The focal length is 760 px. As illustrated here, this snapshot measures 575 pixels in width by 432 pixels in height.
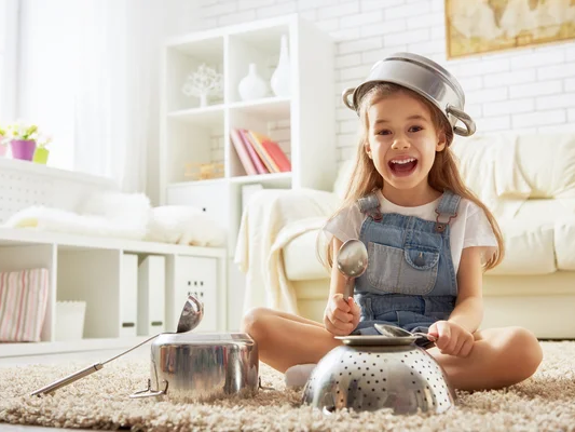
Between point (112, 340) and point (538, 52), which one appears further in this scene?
point (538, 52)

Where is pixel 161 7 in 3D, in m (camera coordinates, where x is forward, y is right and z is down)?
(4.10, -0.68, -1.13)

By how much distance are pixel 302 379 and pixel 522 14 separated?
274 cm

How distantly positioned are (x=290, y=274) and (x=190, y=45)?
5.55 ft

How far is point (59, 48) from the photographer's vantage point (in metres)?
3.62

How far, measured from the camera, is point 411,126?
4.25 ft

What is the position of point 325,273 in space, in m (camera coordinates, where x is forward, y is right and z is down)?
(2.68, 0.13, 0.20)

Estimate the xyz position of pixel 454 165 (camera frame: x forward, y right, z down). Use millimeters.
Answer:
(1439, 319, -96)

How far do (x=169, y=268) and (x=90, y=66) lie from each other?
3.63 ft

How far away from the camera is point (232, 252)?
11.7 ft

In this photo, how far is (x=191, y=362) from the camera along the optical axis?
104 centimetres

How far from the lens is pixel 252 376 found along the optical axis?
110 centimetres

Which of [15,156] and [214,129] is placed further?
[214,129]

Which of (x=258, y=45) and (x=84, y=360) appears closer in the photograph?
(x=84, y=360)

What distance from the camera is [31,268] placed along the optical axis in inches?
105

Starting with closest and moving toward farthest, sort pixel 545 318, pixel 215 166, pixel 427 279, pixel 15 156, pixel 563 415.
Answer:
pixel 563 415, pixel 427 279, pixel 545 318, pixel 15 156, pixel 215 166

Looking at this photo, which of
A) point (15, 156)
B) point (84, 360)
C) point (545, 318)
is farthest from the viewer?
point (15, 156)

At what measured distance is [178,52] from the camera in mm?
4015

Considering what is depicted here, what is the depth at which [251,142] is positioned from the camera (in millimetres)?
3670

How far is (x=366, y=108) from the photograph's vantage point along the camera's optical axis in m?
1.35

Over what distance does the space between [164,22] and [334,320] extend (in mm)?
3312

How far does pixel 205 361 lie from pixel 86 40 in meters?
2.92

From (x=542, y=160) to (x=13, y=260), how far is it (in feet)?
6.81
